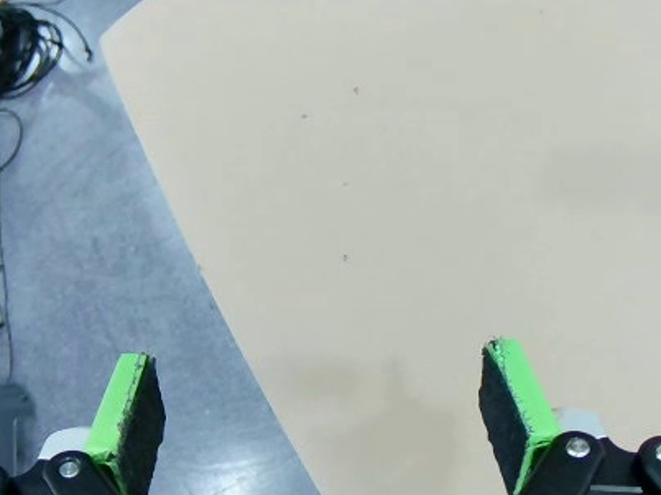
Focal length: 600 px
**Need depth of the surface at <347, 0> from the camera. A rough figure will do.**
35 centimetres

**Need depth of the surface at <119, 71> from the camera. A rough figure will do.**
38 centimetres

**Need depth of the surface at <219, 99> from the camera. A rough figure will do.**
36 centimetres

